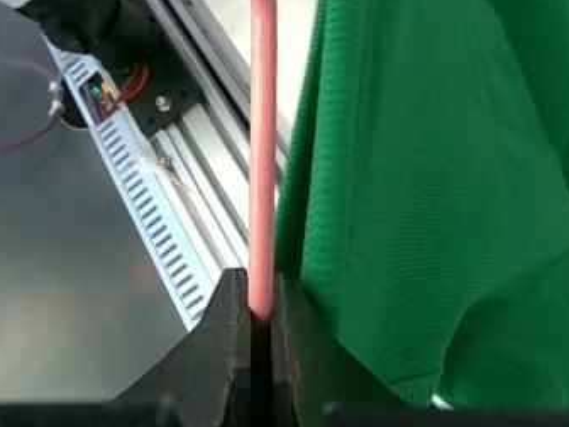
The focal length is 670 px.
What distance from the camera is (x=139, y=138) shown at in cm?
62.5

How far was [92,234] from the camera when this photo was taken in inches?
24.44

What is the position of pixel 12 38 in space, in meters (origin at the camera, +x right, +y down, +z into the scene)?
(-0.309, -0.199, 0.738)

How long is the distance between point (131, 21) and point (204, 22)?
7.2 cm

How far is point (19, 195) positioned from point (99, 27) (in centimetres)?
21.4

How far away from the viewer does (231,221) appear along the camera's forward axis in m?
0.563

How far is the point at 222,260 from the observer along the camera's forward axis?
556 mm

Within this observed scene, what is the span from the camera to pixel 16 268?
0.649 m

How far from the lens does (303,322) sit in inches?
4.18

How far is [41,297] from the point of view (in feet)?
2.055

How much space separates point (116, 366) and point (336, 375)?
0.523m

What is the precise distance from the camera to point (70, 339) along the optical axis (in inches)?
23.63

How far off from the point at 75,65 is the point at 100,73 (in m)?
0.038

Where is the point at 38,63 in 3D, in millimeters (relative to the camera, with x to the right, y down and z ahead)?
(-268, -163, 710)

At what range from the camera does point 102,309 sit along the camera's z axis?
1.950 feet

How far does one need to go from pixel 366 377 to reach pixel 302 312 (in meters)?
0.027

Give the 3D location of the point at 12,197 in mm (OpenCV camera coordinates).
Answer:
(-280, -17, 675)

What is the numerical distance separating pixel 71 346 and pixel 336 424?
0.603 m
